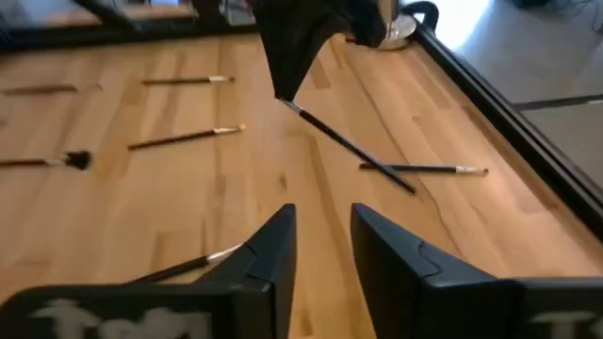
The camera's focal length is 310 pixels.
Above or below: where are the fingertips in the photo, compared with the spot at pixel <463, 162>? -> Below
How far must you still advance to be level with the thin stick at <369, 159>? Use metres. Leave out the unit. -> 0.23
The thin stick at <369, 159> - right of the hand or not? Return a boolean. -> True
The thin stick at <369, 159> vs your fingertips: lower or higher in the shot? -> Higher
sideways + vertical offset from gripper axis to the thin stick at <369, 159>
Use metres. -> right 0.07 and down 0.06
